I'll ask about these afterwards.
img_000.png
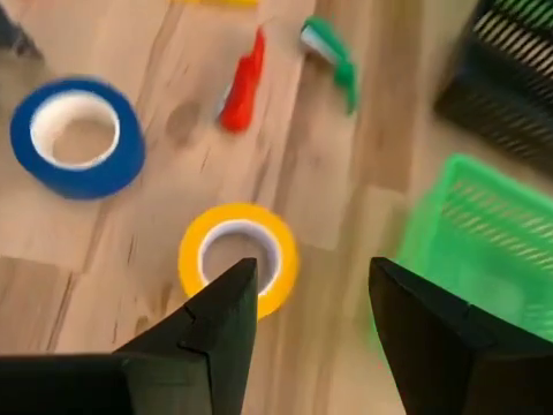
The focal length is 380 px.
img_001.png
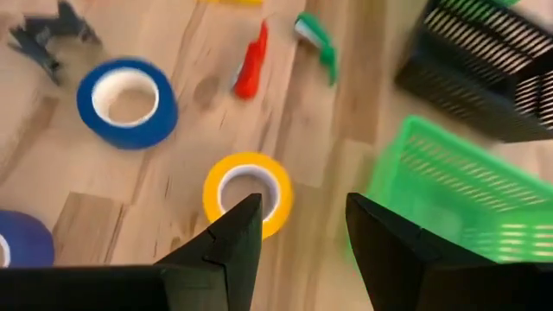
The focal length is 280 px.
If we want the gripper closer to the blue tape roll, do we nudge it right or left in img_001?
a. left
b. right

a

